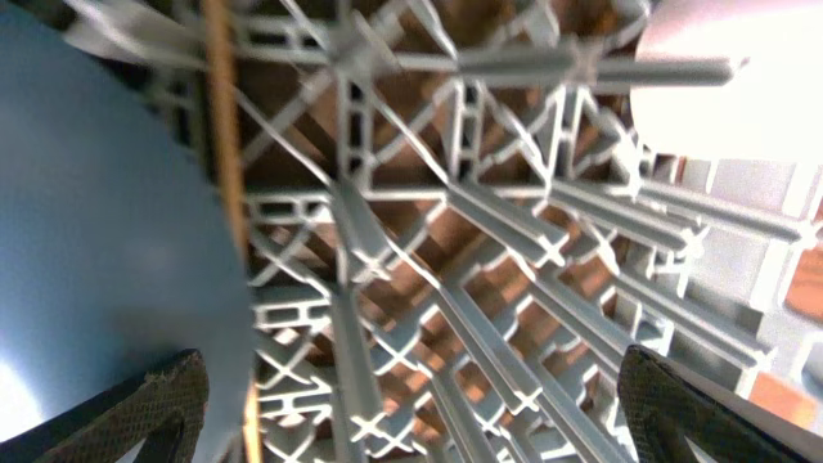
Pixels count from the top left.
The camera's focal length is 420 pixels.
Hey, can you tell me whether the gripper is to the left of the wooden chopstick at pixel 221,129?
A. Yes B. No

B.

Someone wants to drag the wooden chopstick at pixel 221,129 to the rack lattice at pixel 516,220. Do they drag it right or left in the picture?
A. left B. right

B.

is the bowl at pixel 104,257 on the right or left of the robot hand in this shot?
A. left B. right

A.

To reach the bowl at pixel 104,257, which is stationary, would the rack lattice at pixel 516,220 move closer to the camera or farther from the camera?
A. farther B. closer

B.

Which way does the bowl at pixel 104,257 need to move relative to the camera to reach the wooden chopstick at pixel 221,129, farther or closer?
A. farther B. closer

A.

